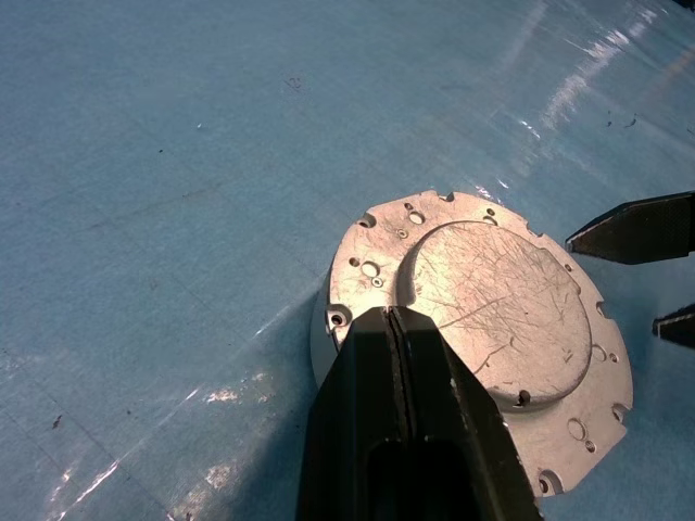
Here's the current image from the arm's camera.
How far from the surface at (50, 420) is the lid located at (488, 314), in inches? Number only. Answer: 4.6
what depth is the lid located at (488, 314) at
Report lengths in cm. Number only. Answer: 10.7
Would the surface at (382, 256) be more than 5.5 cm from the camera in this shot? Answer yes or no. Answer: yes
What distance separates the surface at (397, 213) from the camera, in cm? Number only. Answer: 12.8
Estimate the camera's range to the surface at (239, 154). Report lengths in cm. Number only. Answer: 18.1
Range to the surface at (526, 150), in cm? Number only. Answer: 26.6
